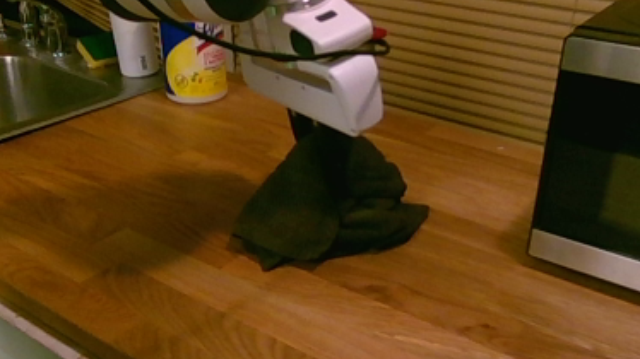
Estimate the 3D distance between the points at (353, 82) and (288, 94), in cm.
11.3
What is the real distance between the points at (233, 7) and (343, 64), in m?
0.117
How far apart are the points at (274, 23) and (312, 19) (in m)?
0.035
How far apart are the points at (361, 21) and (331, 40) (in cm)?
4.0
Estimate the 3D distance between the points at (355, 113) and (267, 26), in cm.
11.3
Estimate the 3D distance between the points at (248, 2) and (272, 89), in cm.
19.2
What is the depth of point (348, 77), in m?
0.601
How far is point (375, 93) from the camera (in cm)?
62.1
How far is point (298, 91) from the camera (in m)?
0.678
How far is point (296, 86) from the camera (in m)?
0.676
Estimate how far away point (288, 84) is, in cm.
68.8
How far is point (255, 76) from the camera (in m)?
0.736
